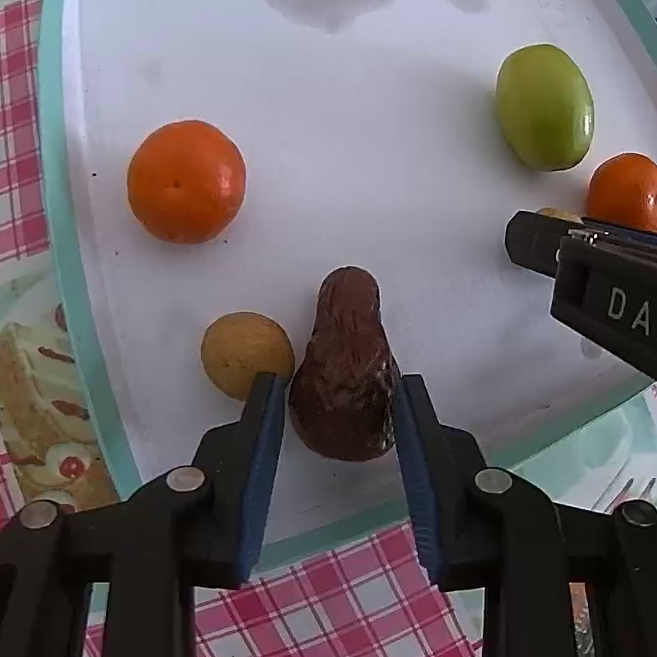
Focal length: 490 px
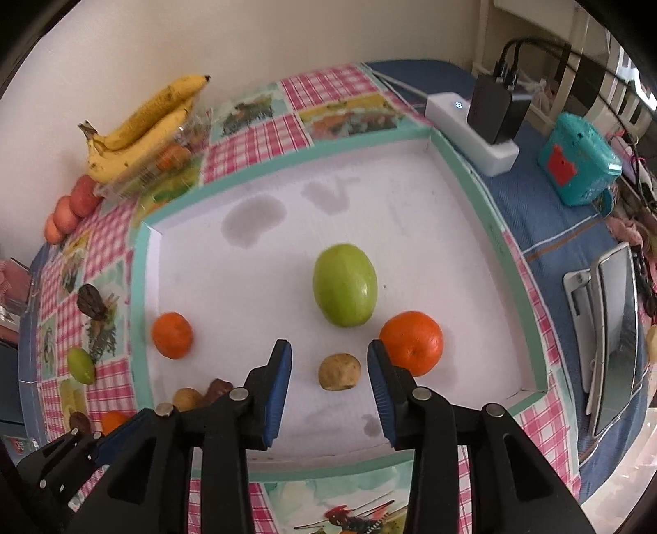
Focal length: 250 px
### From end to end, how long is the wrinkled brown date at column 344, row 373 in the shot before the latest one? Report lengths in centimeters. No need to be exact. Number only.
5

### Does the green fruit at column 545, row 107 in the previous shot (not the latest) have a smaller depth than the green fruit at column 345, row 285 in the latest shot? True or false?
False

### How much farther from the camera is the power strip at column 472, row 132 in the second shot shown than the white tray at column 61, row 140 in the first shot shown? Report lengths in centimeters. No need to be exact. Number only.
5

